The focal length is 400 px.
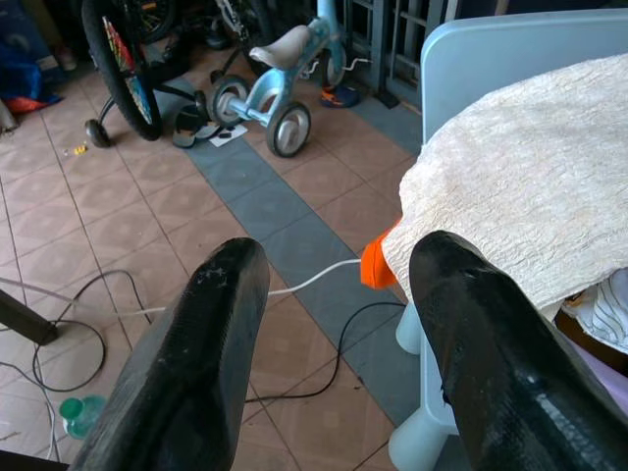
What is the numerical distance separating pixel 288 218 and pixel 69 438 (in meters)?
0.693

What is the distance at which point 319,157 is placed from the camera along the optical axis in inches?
47.95

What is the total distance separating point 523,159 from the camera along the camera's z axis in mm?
257

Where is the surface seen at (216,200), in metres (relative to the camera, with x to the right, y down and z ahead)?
(-0.295, -0.100, 1.150)

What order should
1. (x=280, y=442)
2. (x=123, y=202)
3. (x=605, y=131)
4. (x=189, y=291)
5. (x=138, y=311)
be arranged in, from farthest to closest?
(x=123, y=202) > (x=138, y=311) > (x=280, y=442) > (x=605, y=131) > (x=189, y=291)

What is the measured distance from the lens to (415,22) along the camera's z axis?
1.164 metres

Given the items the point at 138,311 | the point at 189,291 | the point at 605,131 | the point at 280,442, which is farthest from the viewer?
the point at 138,311

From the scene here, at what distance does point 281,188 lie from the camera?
115.4cm

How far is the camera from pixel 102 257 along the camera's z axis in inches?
41.96

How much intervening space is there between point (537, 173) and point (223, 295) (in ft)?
0.783

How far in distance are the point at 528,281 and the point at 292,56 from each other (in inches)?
44.22

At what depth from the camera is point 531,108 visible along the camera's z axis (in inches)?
11.31

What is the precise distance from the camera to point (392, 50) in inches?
50.03

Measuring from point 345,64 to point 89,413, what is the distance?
1247 millimetres

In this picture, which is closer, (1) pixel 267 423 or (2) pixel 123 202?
(1) pixel 267 423

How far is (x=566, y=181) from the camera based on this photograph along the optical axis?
0.754 ft

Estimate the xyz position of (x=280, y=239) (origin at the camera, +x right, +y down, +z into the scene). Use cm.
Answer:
(-10.0, 1.2, 104.9)

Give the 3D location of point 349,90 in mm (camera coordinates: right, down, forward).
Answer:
(107, -491, 1348)

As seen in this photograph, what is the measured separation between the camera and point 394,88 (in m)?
1.331

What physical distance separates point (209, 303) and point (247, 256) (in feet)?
0.065

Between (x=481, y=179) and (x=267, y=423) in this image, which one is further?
(x=267, y=423)

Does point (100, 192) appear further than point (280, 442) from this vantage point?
Yes

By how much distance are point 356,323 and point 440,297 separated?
840mm
